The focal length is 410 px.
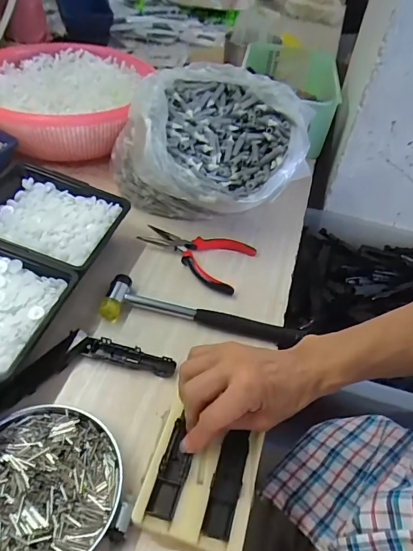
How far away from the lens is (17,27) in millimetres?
1114

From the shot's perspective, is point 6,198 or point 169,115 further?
point 169,115

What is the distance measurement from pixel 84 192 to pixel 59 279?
0.155m

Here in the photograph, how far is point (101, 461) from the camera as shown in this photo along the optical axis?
0.354 metres

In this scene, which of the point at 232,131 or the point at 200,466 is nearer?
the point at 200,466

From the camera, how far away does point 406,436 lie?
0.445 m

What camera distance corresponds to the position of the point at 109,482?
343 mm

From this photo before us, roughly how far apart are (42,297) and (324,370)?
0.292 m

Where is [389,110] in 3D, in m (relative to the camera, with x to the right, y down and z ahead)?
(0.287, -0.258, 0.641)

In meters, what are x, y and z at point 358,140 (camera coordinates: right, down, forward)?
(0.253, -0.225, 0.682)

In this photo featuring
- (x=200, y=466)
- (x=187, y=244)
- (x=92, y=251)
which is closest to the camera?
(x=200, y=466)

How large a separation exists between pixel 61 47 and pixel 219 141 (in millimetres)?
449

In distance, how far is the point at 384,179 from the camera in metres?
0.715

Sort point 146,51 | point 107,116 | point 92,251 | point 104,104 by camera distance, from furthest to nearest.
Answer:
point 146,51 → point 104,104 → point 107,116 → point 92,251

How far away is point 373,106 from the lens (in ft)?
2.115

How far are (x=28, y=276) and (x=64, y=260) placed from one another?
0.052 meters

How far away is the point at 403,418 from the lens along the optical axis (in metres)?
0.580

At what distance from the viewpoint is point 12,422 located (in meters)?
0.366

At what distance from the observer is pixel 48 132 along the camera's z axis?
633mm

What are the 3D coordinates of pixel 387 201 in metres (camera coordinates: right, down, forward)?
(0.323, -0.133, 0.733)

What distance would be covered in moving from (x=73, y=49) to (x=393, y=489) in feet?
2.929
